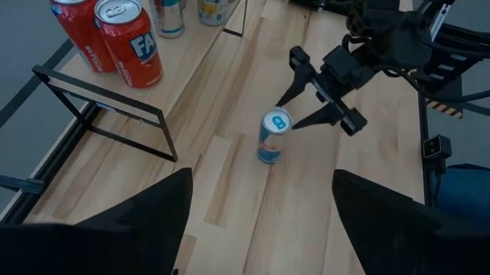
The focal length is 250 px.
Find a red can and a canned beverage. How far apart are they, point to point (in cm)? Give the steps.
Red can: at (73, 12), depth ≈ 30.1 cm
Canned beverage: at (276, 122), depth ≈ 41.2 cm
Difference in the image plane ≈ 29.1 cm
Depth difference = 41.2 - 30.1 = 11.1 cm
Distance = sqrt(difference in the image plane^2 + depth difference^2) = sqrt(29.1^2 + 11.1^2) = 31.1 cm
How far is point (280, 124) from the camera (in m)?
0.411
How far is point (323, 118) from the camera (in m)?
0.413
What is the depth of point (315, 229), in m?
0.471
